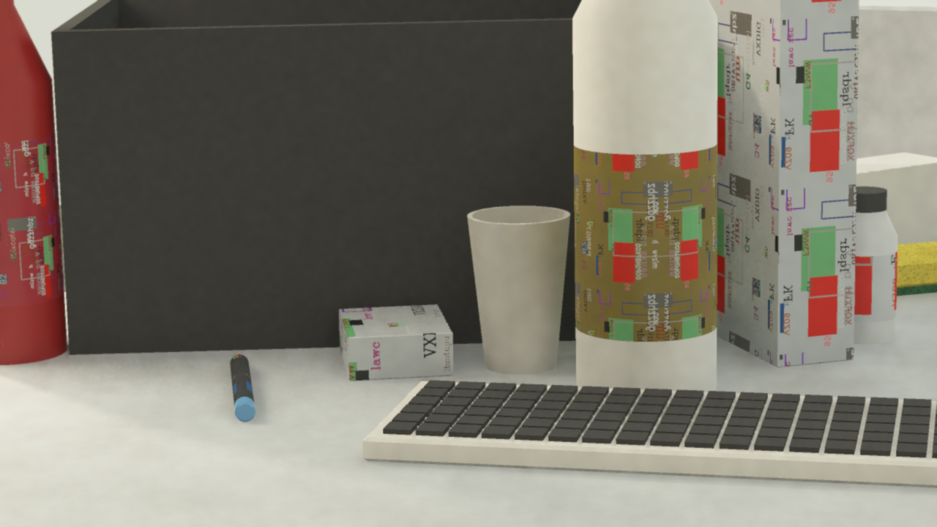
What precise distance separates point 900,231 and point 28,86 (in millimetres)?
723

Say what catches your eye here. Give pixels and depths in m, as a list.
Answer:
- cup (520, 285): 1.432 m
- keyboard (663, 432): 1.250 m

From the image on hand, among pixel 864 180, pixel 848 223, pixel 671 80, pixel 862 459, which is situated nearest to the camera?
pixel 862 459

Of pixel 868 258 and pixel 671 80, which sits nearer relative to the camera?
pixel 671 80

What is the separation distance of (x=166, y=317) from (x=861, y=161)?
2.028 feet

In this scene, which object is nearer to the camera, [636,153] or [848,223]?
[636,153]

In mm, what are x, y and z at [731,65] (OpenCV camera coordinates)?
(174, -131, 1483)

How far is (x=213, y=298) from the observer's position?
4.994 ft

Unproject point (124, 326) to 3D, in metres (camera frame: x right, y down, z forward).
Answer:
(-0.234, 0.043, 1.524)

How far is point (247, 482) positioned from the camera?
1.23 meters

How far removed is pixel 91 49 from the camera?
1486mm

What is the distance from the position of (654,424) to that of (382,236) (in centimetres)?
31.7

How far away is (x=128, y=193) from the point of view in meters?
1.51

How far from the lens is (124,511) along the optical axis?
118.1 centimetres

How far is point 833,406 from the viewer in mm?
1305

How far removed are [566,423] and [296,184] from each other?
327 millimetres

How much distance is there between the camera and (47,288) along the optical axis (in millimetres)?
1507

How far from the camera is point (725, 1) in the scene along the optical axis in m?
1.48
